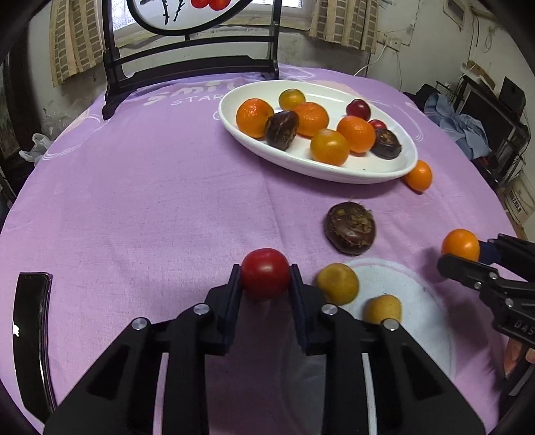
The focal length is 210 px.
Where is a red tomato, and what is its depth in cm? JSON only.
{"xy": [264, 268], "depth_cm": 10.5}
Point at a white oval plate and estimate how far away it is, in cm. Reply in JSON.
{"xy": [366, 165], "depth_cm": 20.2}
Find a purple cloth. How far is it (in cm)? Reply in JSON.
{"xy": [140, 209], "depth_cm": 15.3}
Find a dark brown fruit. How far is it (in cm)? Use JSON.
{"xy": [350, 225], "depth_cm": 13.5}
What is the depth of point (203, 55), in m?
0.71
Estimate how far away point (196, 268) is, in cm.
13.0
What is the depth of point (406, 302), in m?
0.12
